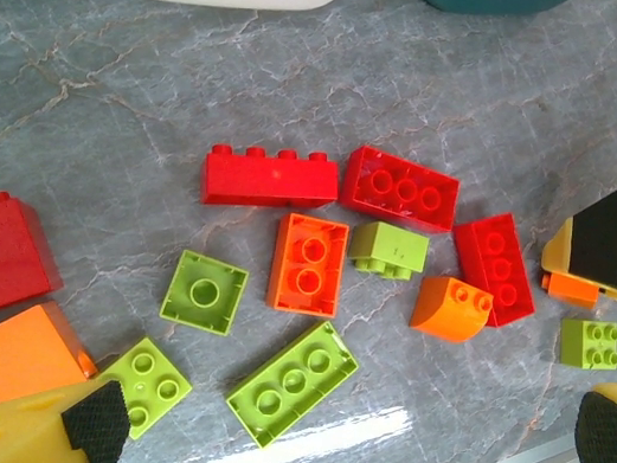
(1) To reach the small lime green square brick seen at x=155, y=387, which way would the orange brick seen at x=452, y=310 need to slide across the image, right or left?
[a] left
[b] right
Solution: a
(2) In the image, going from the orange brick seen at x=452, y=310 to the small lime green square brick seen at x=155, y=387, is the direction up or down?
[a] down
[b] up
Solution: a
